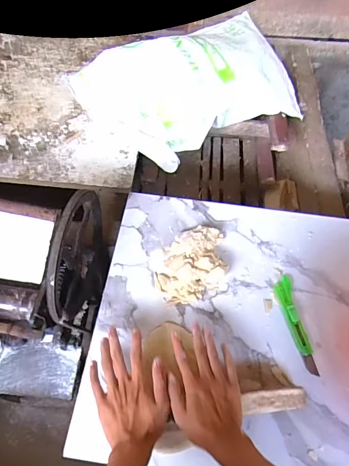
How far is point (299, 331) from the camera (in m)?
0.627
